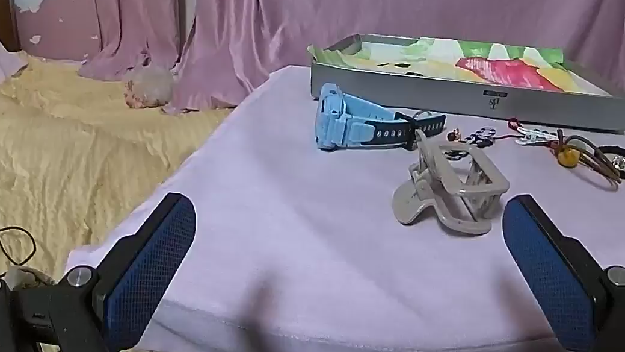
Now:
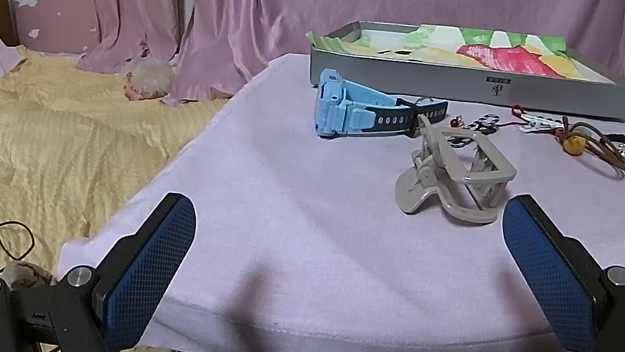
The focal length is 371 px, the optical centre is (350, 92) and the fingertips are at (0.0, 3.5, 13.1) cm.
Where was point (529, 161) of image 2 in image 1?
[524, 172]
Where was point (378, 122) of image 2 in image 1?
[376, 135]
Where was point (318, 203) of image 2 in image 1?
[318, 212]
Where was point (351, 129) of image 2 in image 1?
[350, 142]
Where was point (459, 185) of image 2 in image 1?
[454, 197]
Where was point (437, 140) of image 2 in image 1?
[433, 154]
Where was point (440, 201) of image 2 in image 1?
[436, 213]
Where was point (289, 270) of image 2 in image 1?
[290, 276]
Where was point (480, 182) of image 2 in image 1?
[475, 195]
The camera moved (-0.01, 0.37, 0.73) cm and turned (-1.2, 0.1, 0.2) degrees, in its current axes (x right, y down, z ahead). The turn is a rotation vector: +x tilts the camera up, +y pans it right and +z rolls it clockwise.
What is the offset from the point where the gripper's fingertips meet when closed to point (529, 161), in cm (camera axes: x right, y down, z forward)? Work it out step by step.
In image 1: (524, 172)
Lens distortion: too large to triangulate
Depth ≈ 24.0 cm
Right of the camera ≈ 12.8 cm
Down from the camera ≈ 4.9 cm
Offset = (right, down, depth) - fingertips = (12.8, 4.9, 24.0) - (0.0, 3.5, 13.1) = (12.8, 1.4, 10.9) cm
Between the fingers? no
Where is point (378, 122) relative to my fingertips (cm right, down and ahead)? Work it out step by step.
In image 1: (376, 135)
Lens distortion: small
Without the rotation = (376, 135) rotated by (1.2, -0.1, -0.2) degrees = (375, 127)
Disparity in y = 127 - 122 = 5 px, too small to triangulate
Depth ≈ 26.1 cm
Right of the camera = (x - centre x) * depth / focal length = (378 - 350) * 26.1 / 371 = 2.0 cm
Down from the camera = (y - centre y) * depth / focal length = (122 - 92) * 26.1 / 371 = 2.1 cm
Offset = (right, down, depth) - fingertips = (2.0, 2.1, 26.1) - (0.0, 3.5, 13.1) = (2.0, -1.4, 13.0) cm
Between the fingers? no
